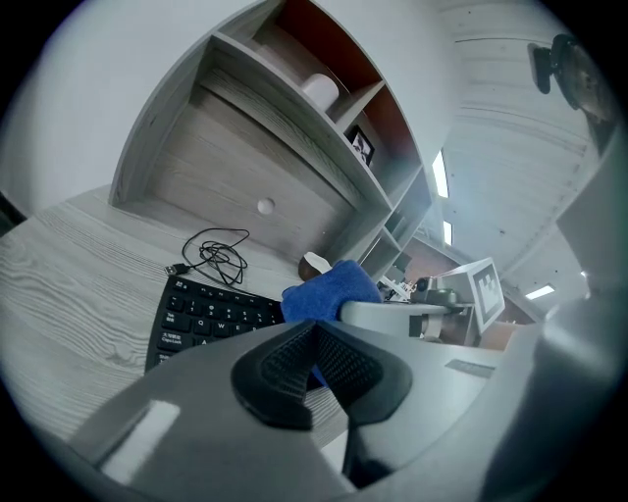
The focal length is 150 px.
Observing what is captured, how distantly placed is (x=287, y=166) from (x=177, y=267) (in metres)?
0.35

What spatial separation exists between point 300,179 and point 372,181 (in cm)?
20.3

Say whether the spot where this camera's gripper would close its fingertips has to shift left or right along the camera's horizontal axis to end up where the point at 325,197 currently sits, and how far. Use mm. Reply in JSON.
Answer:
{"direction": "right", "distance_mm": 35}

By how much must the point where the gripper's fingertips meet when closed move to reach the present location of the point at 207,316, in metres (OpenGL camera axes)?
(-0.112, -0.014, -0.012)

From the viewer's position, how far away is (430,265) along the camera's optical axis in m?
3.96

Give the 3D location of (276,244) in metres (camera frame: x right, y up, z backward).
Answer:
(-0.119, 0.013, -0.480)

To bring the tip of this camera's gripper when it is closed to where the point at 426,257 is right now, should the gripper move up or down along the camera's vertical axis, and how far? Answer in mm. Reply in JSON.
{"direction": "down", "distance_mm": 234}

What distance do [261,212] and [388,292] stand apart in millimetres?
3203

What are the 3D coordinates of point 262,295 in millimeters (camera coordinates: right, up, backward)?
(-87, -82, -245)

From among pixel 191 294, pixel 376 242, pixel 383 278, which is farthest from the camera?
pixel 383 278

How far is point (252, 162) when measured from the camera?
33.1 cm

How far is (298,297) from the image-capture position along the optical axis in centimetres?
15.3

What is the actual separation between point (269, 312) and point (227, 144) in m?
0.38

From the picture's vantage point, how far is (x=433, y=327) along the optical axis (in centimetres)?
10.7

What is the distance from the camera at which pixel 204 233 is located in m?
0.28

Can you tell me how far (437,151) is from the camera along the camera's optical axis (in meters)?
0.67

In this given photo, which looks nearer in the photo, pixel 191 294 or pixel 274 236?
pixel 191 294

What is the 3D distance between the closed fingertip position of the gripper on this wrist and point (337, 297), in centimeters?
3.5

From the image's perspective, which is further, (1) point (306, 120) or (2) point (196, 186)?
(2) point (196, 186)

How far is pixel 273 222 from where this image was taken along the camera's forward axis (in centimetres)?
44.1

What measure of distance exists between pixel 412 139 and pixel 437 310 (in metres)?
0.51

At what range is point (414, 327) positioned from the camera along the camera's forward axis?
0.11 meters

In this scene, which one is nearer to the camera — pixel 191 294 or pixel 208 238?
pixel 191 294

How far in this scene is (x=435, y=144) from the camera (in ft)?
2.06

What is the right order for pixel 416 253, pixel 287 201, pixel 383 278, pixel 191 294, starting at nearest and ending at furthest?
pixel 191 294 < pixel 287 201 < pixel 383 278 < pixel 416 253

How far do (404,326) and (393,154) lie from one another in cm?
60.8

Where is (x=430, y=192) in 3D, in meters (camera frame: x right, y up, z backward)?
(0.511, 0.243, -0.519)
